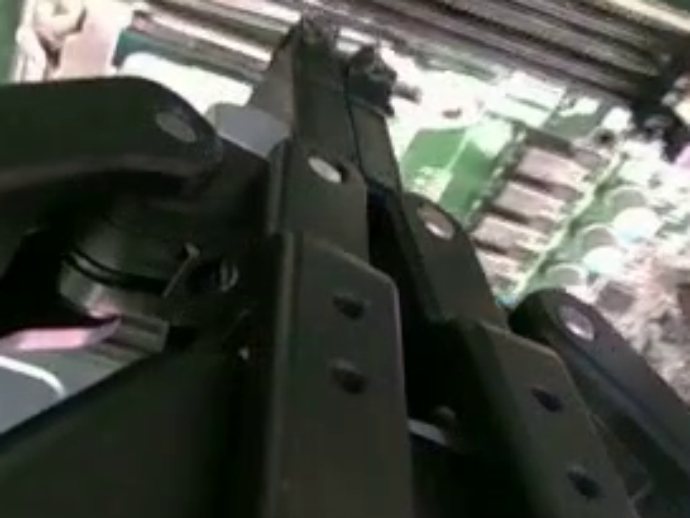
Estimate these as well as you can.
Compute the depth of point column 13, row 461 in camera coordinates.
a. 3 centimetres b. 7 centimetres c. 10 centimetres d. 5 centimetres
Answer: b
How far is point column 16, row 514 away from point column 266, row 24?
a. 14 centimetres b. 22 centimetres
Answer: a
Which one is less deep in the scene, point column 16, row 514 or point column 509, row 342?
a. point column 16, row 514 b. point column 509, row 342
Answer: a
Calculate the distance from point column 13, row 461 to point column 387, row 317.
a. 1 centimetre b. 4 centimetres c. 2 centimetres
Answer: b
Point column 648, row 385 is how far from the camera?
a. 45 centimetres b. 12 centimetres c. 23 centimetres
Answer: b
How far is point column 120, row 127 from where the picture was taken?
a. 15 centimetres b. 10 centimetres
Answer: b
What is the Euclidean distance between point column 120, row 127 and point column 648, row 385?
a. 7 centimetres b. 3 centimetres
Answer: a
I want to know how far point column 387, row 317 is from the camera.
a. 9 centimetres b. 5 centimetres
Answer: a
